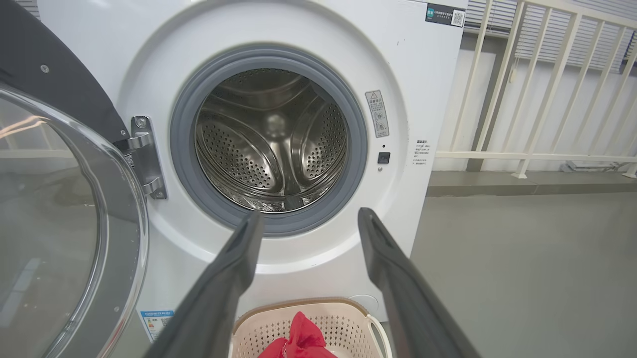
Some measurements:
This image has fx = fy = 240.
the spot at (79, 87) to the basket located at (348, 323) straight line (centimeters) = 60.2
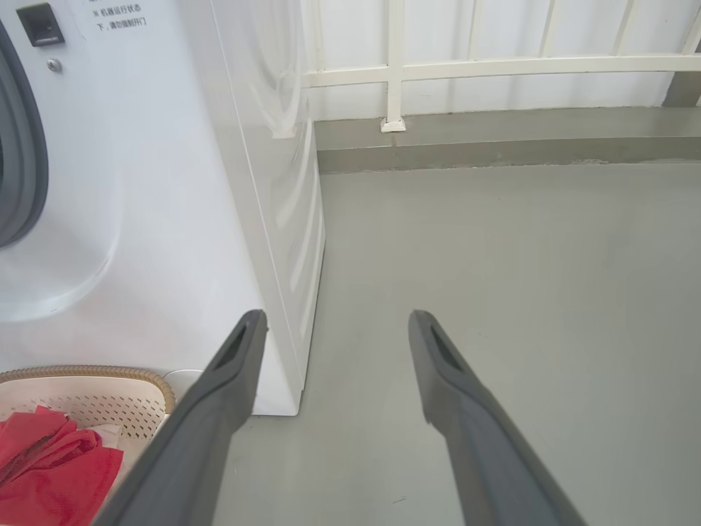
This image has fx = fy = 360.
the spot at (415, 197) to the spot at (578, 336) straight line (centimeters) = 49.5
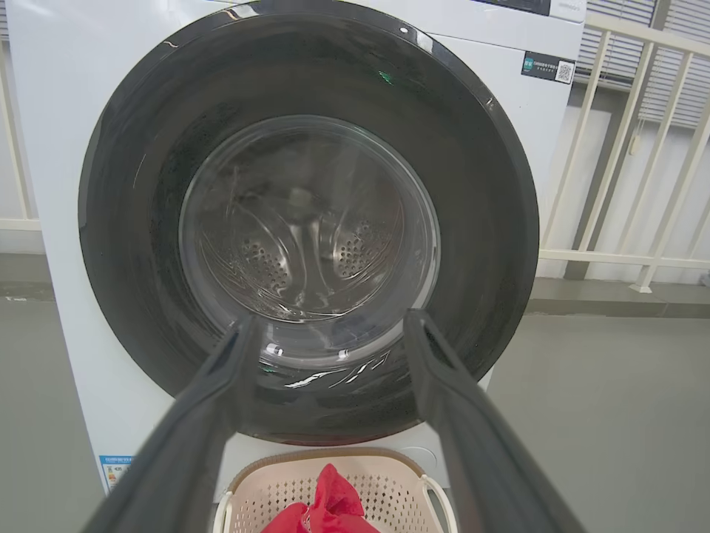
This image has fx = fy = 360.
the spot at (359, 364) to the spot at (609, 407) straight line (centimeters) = 99.2
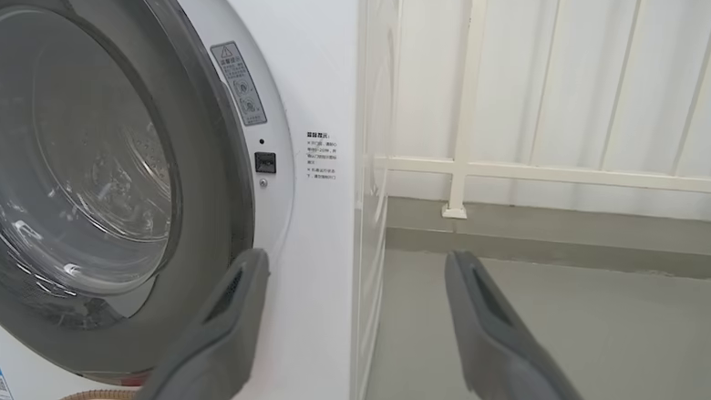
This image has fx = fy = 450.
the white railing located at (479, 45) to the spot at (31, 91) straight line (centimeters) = 97.5
